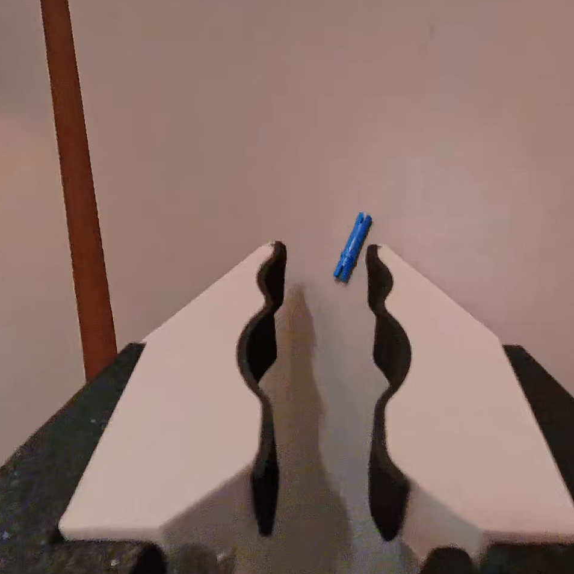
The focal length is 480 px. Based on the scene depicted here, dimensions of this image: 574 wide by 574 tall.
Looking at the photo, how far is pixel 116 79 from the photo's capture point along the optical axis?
219mm

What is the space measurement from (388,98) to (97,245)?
12.7 centimetres

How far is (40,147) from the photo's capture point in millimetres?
223

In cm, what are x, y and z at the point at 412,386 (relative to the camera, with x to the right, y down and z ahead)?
(2.3, 1.7, 8.4)

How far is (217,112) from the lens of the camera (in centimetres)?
19.9

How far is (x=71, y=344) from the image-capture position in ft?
0.639

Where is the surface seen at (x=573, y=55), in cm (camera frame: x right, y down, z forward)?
(9.9, -8.0, 16.0)

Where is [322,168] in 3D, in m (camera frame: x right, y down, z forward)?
(0.014, -0.044, 0.180)

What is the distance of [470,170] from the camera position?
163 millimetres

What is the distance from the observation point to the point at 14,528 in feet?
0.215

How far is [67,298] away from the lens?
20.1 centimetres

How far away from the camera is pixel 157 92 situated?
0.211 metres

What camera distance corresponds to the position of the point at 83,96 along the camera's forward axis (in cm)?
22.2
